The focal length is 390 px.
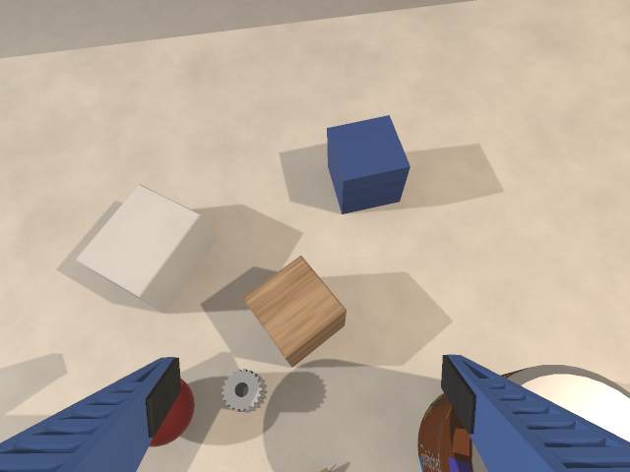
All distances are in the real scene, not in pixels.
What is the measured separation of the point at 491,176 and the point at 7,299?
38.3cm

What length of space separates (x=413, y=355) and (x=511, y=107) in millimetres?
237

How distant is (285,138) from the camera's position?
0.34 m

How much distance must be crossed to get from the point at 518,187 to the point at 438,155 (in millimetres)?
67

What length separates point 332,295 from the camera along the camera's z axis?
9.13 inches

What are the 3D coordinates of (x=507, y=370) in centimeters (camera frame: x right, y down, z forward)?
(12.4, 8.7, 25.2)

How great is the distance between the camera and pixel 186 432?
0.24 m

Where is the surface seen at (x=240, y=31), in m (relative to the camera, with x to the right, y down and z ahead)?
(-0.077, -0.211, 0.403)

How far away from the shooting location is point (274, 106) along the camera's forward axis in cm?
35.7

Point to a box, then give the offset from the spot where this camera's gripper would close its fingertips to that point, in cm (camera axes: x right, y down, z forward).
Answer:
(150, 247), offset (-10.6, -4.1, 11.6)

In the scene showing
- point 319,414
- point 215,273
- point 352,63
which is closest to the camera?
point 319,414

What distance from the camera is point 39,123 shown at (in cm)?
36.1

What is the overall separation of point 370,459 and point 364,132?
214mm

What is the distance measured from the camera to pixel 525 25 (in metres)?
0.39

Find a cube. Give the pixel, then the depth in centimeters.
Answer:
(296,310), 22.9 centimeters

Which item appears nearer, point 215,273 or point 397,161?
point 397,161

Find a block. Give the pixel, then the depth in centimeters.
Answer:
[366, 163], 26.8 centimeters

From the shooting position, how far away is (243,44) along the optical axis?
39.4 cm

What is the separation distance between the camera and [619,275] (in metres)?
0.28

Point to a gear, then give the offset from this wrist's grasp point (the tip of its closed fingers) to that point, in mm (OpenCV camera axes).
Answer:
(238, 387), offset (-46, 45, 102)

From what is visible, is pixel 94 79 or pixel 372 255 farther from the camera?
pixel 94 79
